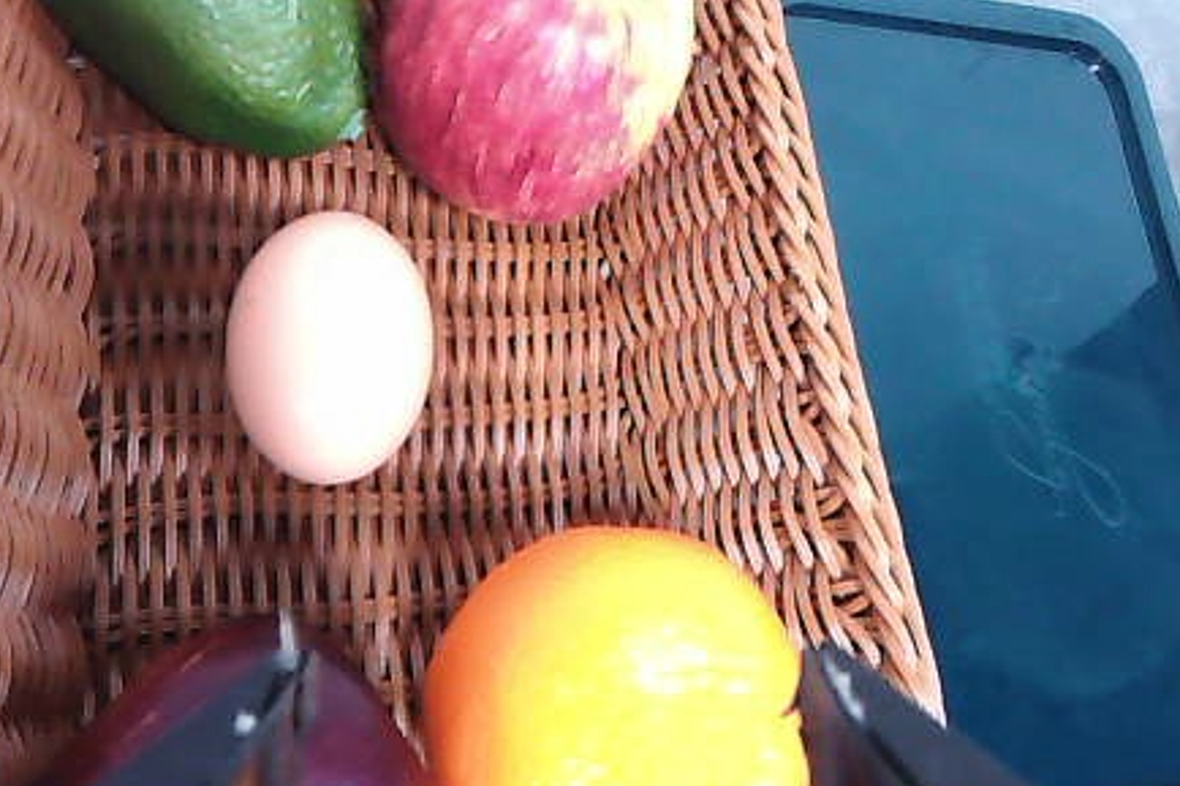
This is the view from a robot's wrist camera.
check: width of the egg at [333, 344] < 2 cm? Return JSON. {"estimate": false}
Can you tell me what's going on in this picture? An egg sits in a brown wicker basket with an orange, a red and yellow fruit, something green and something dark purple, while two dark gripper jaws reach in from the bottom.
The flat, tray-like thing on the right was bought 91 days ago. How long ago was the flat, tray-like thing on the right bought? It was bought 91 days ago.
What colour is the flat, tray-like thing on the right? Dark blue
